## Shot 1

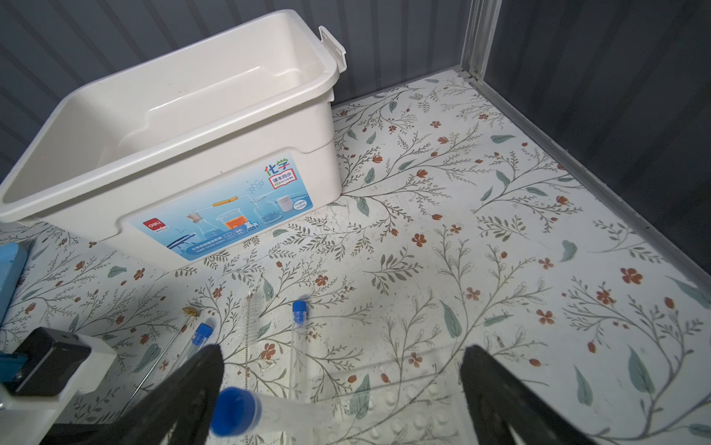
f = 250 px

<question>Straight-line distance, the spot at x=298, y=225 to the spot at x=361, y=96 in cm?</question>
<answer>33.5 cm</answer>
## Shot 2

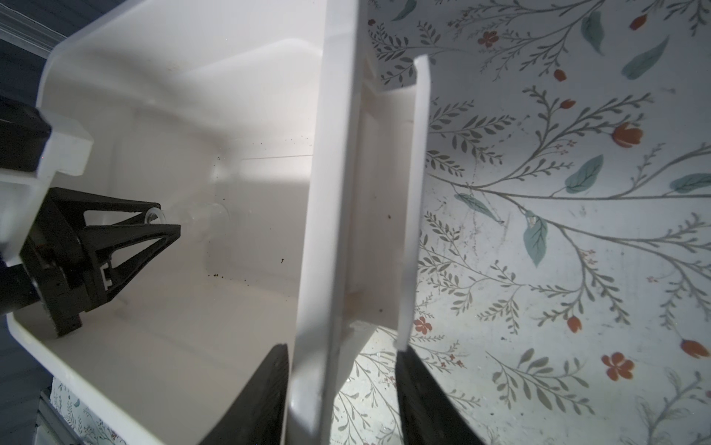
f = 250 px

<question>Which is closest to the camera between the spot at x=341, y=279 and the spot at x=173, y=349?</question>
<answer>Going with the spot at x=341, y=279.</answer>
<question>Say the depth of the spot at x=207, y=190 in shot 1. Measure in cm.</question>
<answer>Its depth is about 26.3 cm.</answer>
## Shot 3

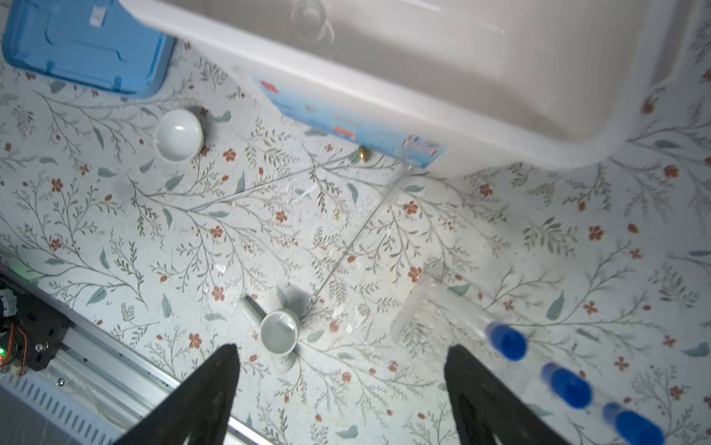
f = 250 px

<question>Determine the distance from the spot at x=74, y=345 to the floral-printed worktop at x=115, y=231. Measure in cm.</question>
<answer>roughly 15.2 cm</answer>
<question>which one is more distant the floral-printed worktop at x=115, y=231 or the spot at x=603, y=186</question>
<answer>The floral-printed worktop at x=115, y=231 is further away.</answer>
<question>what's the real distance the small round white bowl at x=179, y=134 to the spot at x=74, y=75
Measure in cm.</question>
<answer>I get 18.9 cm.</answer>
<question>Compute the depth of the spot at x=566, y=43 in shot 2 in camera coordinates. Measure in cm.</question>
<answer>Roughly 19.7 cm from the viewpoint.</answer>
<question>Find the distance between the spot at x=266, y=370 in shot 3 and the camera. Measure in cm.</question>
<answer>Roughly 31.0 cm from the viewpoint.</answer>
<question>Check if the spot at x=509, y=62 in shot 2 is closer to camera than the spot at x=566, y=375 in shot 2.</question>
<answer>No.</answer>
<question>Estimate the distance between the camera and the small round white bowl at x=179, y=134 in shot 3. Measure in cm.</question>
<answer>The depth is 32.5 cm.</answer>
